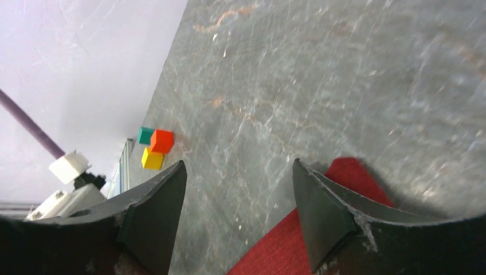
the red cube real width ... 33 millimetres
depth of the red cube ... 362 millimetres
